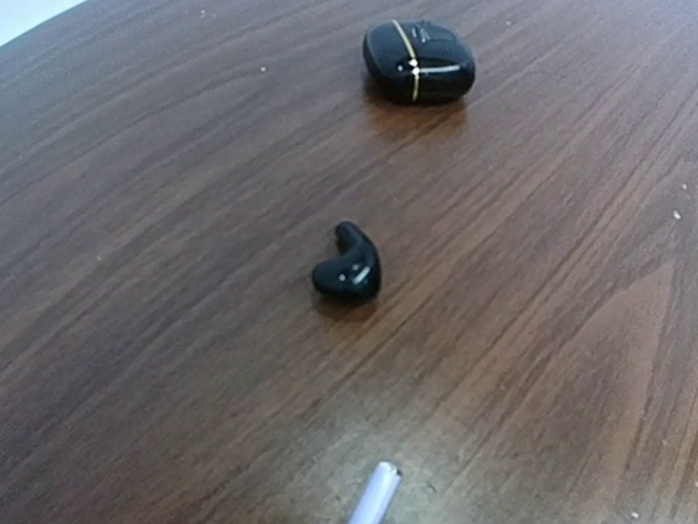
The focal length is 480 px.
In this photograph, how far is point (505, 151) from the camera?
0.178 m

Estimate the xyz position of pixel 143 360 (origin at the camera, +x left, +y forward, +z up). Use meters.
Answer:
(0.057, 0.124, -0.026)

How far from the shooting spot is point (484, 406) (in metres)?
0.114

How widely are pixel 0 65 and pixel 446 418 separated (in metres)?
0.354

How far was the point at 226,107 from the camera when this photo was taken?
0.652ft

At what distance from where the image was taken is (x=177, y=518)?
3.84 inches

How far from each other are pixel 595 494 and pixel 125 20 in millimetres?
355

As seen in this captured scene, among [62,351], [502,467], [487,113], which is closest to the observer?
[502,467]

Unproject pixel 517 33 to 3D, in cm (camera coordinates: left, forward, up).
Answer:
(-9.5, 24.9, 13.4)

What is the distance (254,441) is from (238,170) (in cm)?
9.9

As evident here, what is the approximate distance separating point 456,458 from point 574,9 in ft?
1.041

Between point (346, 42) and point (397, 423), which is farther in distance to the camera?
point (346, 42)

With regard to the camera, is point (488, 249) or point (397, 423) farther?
point (488, 249)

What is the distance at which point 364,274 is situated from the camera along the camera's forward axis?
5.02 inches

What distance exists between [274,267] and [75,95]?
6.64 inches

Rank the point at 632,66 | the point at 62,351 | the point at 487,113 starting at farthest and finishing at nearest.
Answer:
the point at 632,66, the point at 487,113, the point at 62,351

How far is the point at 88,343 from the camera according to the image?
5.02 inches

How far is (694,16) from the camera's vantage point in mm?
318

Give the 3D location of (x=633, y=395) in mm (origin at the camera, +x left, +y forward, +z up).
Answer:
(-78, 114, -36)

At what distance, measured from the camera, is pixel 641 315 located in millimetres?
130

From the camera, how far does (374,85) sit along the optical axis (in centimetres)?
20.6

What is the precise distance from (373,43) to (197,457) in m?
0.171

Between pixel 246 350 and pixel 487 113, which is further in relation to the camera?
pixel 487 113
